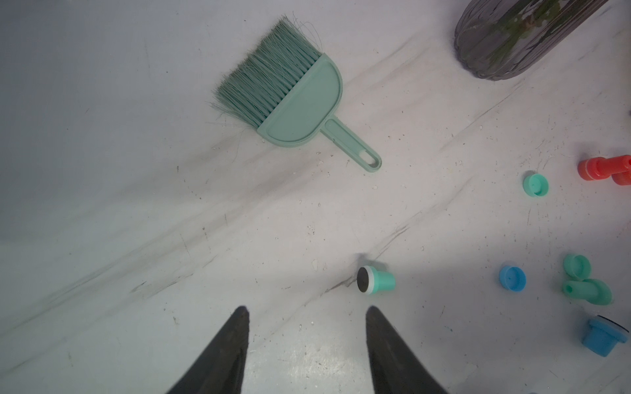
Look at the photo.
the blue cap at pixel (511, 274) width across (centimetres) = 3.1
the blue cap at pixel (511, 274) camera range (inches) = 10.1
